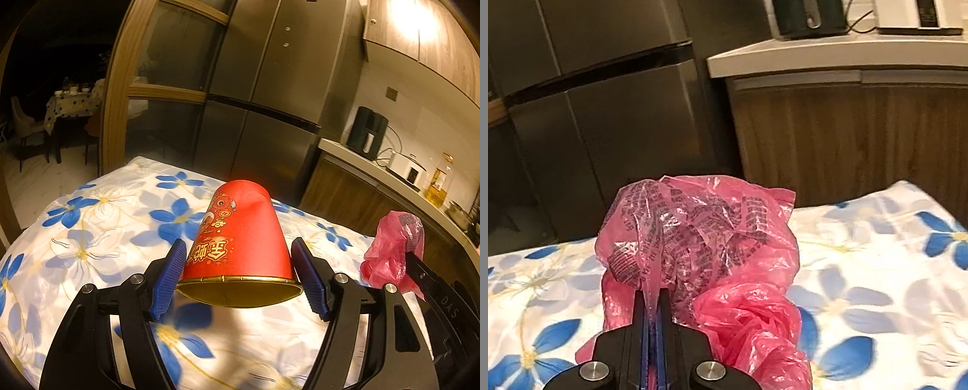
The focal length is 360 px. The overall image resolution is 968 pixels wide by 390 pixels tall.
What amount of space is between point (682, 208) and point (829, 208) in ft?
1.05

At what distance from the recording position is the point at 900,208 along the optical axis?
1.302 ft

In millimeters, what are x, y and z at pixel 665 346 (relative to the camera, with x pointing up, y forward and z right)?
(-41, 91, -16)

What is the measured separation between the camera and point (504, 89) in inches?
38.19

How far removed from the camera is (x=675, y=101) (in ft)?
2.46

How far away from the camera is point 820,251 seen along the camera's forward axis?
1.152ft

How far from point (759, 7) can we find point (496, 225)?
1214 millimetres

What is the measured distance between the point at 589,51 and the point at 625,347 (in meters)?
0.83

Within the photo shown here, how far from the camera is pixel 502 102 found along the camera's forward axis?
1.04 meters

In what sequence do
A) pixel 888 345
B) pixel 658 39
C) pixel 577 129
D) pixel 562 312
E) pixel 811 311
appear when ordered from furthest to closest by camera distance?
1. pixel 577 129
2. pixel 658 39
3. pixel 562 312
4. pixel 811 311
5. pixel 888 345

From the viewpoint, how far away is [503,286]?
34.2 centimetres

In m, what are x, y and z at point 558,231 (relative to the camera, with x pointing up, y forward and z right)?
(-0.130, 1.196, -0.611)

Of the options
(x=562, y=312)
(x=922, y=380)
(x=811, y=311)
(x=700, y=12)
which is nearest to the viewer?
(x=922, y=380)

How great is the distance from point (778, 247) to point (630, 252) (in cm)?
6.2

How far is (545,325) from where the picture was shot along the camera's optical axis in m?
0.28

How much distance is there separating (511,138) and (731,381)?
1.34 m

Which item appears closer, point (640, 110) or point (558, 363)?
point (558, 363)

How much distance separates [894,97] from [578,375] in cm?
76.8

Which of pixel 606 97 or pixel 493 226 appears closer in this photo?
pixel 606 97

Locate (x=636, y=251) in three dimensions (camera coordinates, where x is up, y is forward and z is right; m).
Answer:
(-0.021, 0.131, -0.034)

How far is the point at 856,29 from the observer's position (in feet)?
3.36

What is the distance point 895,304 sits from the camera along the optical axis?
0.883 ft

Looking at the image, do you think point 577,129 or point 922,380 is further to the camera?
point 577,129
